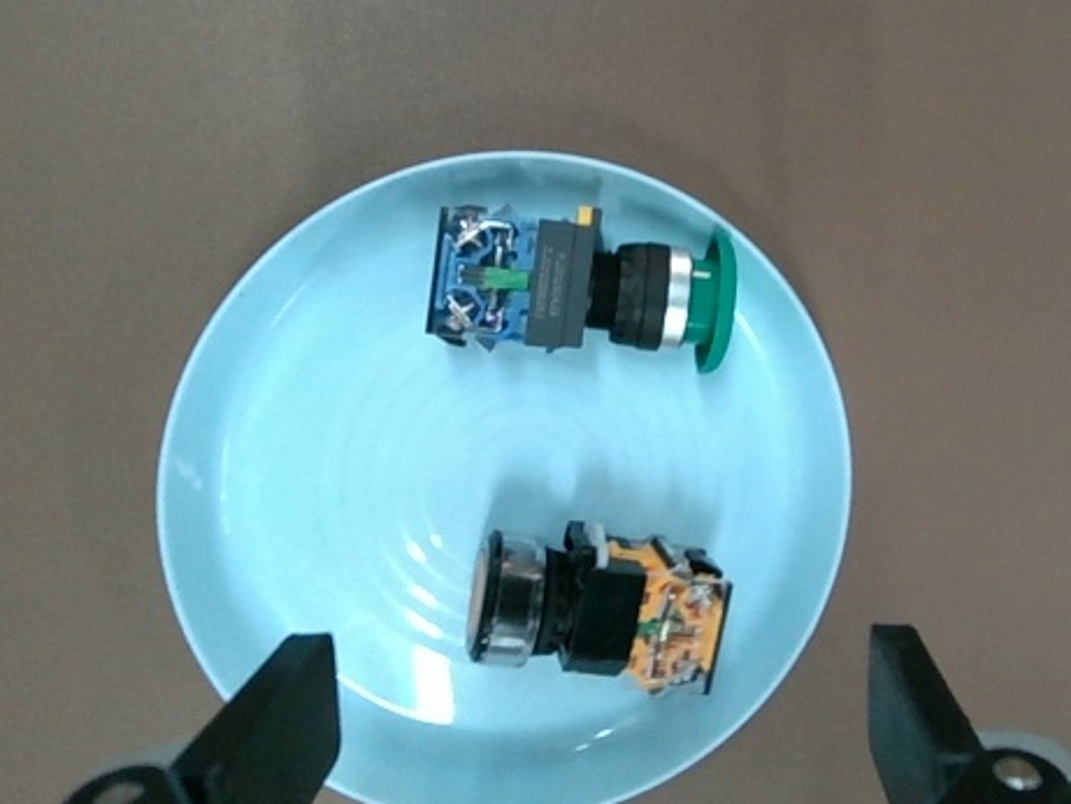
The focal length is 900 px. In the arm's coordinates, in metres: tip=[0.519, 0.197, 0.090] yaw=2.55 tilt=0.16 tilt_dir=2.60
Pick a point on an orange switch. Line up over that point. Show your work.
Orange switch: at (602, 607)
Where the gripper would land: (573, 495)
Gap right in the image: about 0.005 m
Gap up in the image: about -0.022 m
Image right, in the arm's axes = (cos(yaw), sin(yaw)) = (cos(2.55), sin(2.55)) = (-0.830, 0.558)
Image up, in the arm's axes = (-sin(yaw), cos(yaw)) = (-0.558, -0.830)
Move = gap right * image right + gap up * image up = 0.005 * (-0.830, 0.558) + (-0.022) * (-0.558, -0.830) = (0.008, 0.021) m
New position = tip + move = (0.519, 0.197) + (0.008, 0.021) = (0.527, 0.218) m
Length of the move = sqrt(0.008^2 + 0.021^2) = 0.022 m
Lined up before the move (within 0.02 m)? 0.022 >= 0.02, so no
